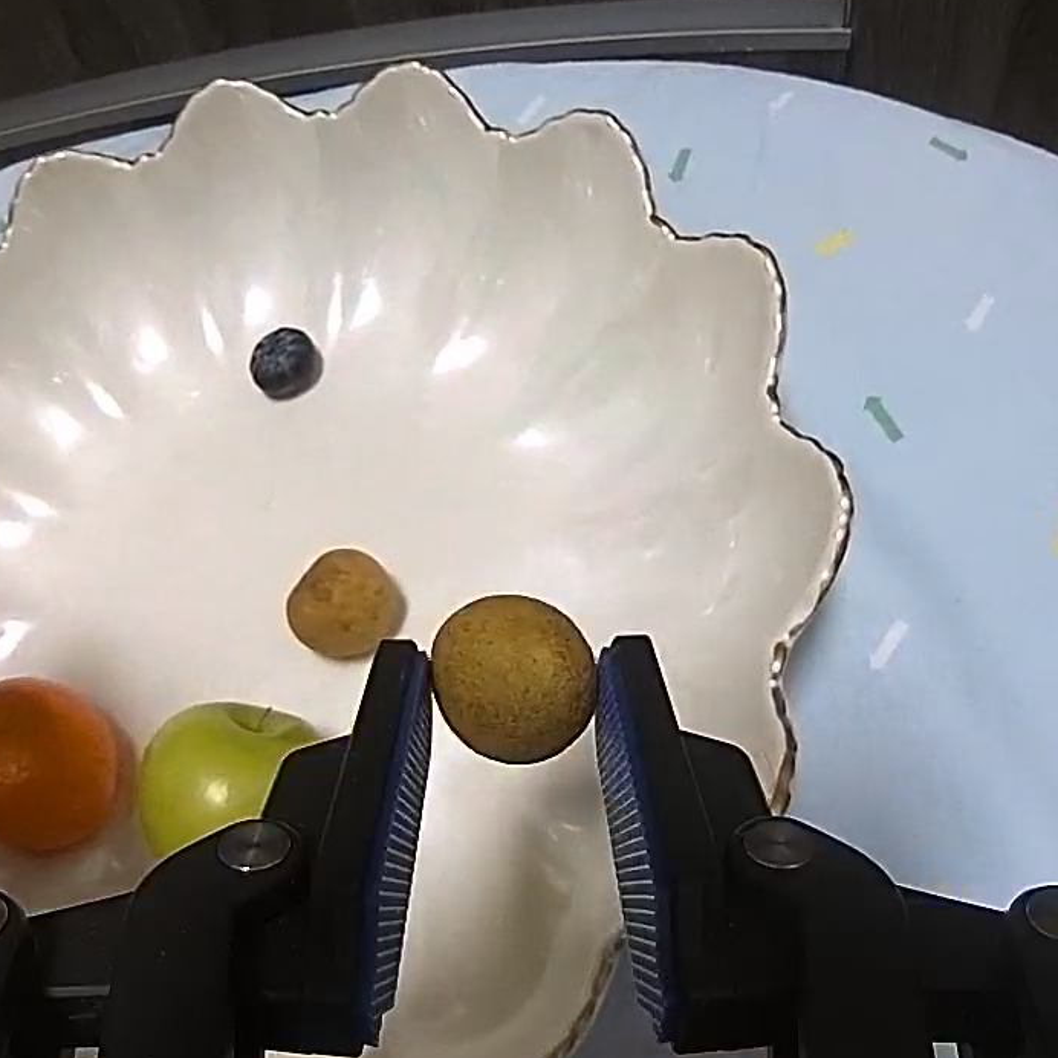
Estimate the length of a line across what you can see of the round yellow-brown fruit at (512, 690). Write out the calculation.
Actual span ≈ 2.2 cm
Endpoints: (512, 595), (512, 762)
Span in the image = 762 − 595 = 167 px
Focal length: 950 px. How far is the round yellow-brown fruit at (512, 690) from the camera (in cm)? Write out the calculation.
Depth = focal length × actual span / span in the image = 950 × 2.2 / 167 = 12.5 cm
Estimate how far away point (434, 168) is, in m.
0.273
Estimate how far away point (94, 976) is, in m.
0.062
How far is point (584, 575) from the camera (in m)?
0.243
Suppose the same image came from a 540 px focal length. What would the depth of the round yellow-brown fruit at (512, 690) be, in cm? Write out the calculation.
Depth = focal length × actual span / span in the image = 540 × 2.2 / 167 = 7.1 cm
